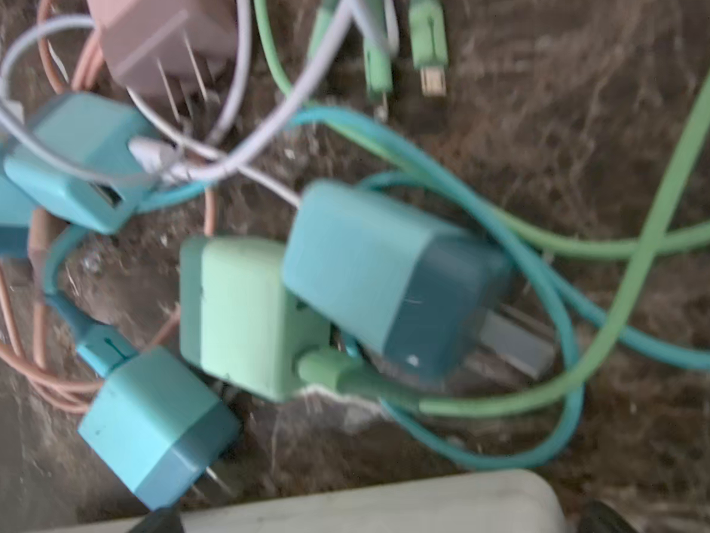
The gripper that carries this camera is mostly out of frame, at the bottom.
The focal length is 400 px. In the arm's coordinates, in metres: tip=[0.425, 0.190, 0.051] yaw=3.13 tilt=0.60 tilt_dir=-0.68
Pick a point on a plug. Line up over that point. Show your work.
Plug: at (406, 282)
Where the gripper would land: (426, 461)
Error right in the image ≈ 0.009 m, after correcting for the viewing angle (in raw pixels, the point is left of the landing spot)
Error up in the image ≈ 0.054 m
Image right, in the arm's axes = (cos(yaw), sin(yaw)) = (cos(3.13), sin(3.13)) = (-1.000, 0.012)
Image up, in the arm's axes = (-sin(yaw), cos(yaw)) = (-0.012, -1.000)
Move = error right × image right + error up × image up = 0.009 × (-1.000, 0.012) + 0.054 × (-0.012, -1.000) = (-0.010, -0.054) m
New position = tip + move = (0.425, 0.190) + (-0.010, -0.054) = (0.415, 0.136) m
Length of the move = √((-0.010)² + (-0.054)²) = 0.055 m
Lined up already (within 0.02 m)? 0.055 ≥ 0.02, so no
